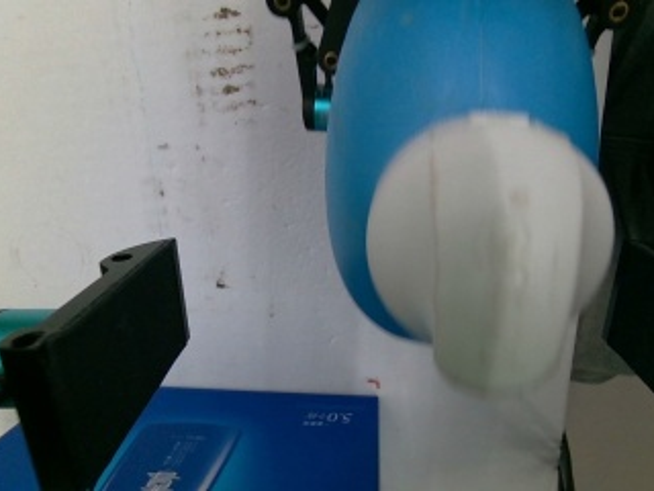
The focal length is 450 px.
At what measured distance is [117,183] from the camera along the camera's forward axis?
31.8 centimetres

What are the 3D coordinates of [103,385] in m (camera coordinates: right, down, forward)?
(-0.035, 0.022, 0.072)

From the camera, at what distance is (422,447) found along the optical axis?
343 millimetres

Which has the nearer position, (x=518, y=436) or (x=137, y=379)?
(x=137, y=379)

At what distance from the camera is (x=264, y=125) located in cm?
29.7

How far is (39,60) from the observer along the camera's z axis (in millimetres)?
304

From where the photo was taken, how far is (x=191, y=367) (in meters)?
0.347

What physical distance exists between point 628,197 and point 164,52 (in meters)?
0.377

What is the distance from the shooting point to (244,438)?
0.961ft

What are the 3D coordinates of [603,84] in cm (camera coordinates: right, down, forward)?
(17.6, -10.2, 26.9)

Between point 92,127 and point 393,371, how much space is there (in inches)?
10.72

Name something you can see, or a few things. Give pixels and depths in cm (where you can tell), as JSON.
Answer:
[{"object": "cap", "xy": [489, 254]}, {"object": "blue box", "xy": [260, 438], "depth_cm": 29.2}]

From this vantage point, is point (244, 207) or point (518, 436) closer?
point (244, 207)

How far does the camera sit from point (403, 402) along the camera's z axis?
0.336m

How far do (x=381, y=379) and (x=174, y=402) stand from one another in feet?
0.506

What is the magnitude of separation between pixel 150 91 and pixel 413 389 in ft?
0.922

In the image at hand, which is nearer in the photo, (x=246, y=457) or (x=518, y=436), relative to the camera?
(x=246, y=457)

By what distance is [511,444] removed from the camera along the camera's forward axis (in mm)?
336
